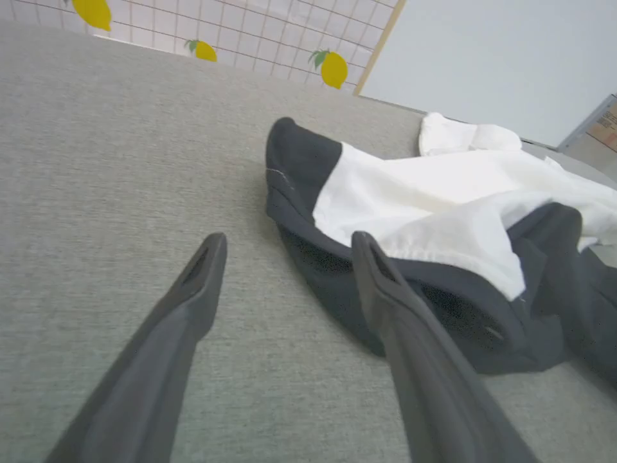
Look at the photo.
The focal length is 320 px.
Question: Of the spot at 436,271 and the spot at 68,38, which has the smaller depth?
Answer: The spot at 436,271

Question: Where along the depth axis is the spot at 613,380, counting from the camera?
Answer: About 20.3 centimeters

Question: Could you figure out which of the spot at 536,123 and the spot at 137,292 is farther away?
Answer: The spot at 536,123

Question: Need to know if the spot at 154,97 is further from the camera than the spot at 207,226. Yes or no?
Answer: Yes

